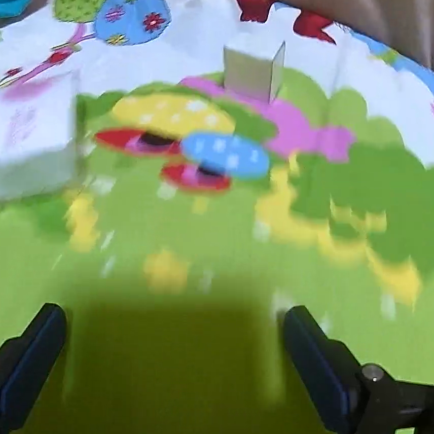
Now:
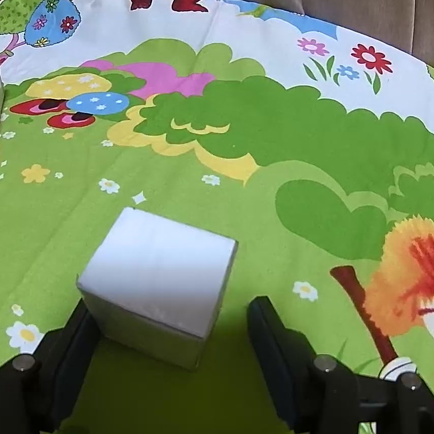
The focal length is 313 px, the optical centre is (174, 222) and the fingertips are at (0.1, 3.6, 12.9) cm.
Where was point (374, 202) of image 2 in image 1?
out of view
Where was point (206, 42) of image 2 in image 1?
[339, 86]
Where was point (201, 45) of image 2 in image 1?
[333, 88]
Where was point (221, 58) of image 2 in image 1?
[356, 110]
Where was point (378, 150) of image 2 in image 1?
out of view
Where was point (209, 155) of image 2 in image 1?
[378, 260]
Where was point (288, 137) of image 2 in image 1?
out of view
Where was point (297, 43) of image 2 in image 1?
[429, 108]
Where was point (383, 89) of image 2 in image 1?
out of view
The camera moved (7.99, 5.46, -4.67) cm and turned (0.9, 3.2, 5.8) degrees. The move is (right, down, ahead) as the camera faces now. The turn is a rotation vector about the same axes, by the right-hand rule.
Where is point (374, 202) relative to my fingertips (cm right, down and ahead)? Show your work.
Match in image 1: out of view, so can't triangulate
Depth ~ 16.3 cm
Right of the camera ~ 12.3 cm
Down from the camera ~ -1.2 cm
Offset = (right, down, depth) - fingertips = (12.3, -1.2, 16.3) - (0.1, 3.6, 12.9) = (12.2, -4.8, 3.4) cm
Would the fingertips close on that exact spot? no
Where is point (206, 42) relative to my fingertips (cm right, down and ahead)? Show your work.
Match in image 1: (339, 86)
Lens distortion: too large to triangulate
Depth ~ 27.2 cm
Right of the camera ~ 3.2 cm
Down from the camera ~ -17.8 cm
Offset = (right, down, depth) - fingertips = (3.2, -17.8, 27.2) - (0.1, 3.6, 12.9) = (3.1, -21.4, 14.3) cm
Would the fingertips close on that exact spot? no
